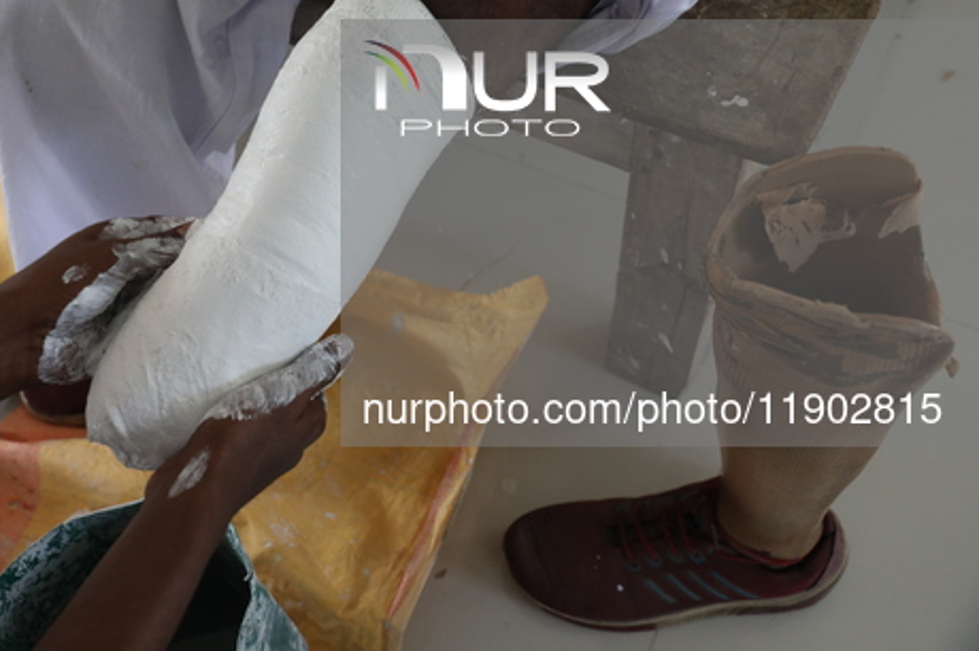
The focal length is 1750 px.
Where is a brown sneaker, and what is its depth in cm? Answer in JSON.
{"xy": [656, 562], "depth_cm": 148.3}
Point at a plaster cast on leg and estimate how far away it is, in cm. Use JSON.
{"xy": [275, 235], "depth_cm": 113.9}
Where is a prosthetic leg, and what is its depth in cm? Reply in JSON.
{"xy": [786, 349], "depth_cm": 130.4}
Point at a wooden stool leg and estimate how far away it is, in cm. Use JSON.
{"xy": [667, 256], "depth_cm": 145.8}
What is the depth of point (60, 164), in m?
1.433
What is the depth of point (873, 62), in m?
1.848
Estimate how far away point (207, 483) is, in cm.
112.8
